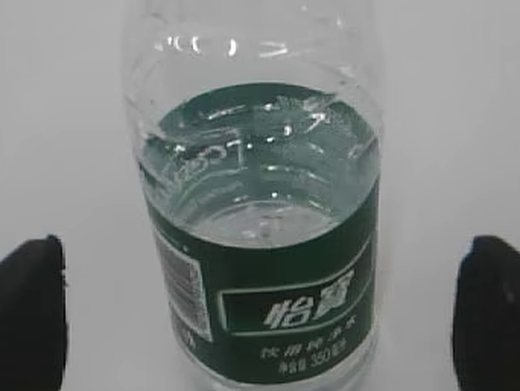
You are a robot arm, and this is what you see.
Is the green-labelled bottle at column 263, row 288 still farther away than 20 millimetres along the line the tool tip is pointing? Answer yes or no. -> yes
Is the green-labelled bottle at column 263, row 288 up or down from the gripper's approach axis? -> down
